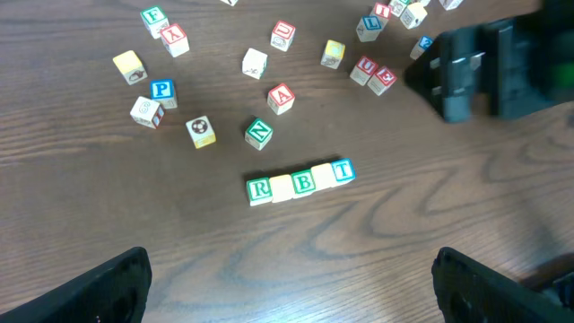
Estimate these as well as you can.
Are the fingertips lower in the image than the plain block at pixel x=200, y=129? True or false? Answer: true
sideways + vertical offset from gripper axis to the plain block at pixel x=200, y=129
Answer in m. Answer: 0.12 m left and 0.06 m down
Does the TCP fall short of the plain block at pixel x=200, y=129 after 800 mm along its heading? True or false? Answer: false
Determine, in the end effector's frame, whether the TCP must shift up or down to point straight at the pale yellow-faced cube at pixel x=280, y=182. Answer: down
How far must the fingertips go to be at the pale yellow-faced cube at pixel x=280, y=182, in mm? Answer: about 301 mm
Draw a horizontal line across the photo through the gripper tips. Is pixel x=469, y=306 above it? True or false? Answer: false
